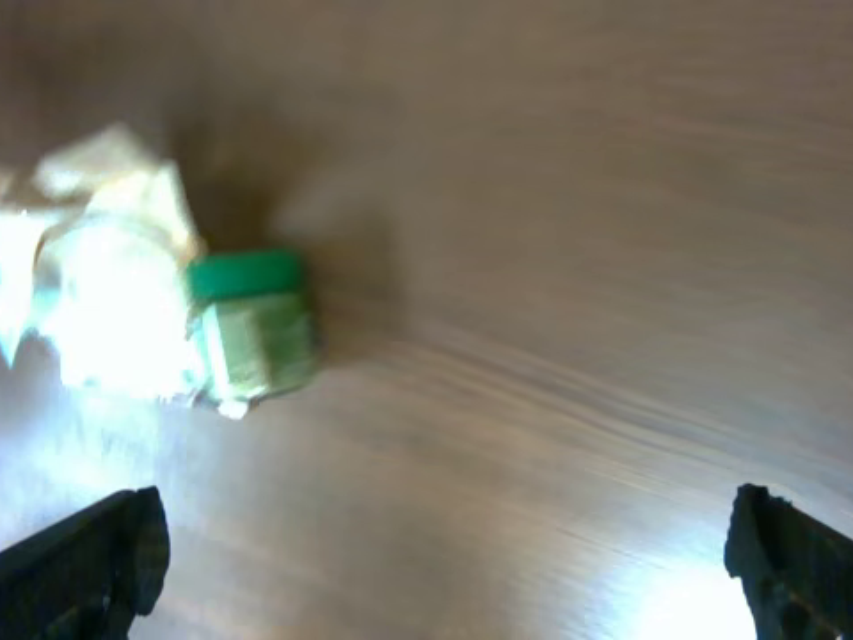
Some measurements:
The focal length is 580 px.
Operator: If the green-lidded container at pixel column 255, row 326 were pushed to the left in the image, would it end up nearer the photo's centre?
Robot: no
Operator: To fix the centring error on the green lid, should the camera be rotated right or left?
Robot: left
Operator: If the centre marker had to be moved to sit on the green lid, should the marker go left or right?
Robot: left
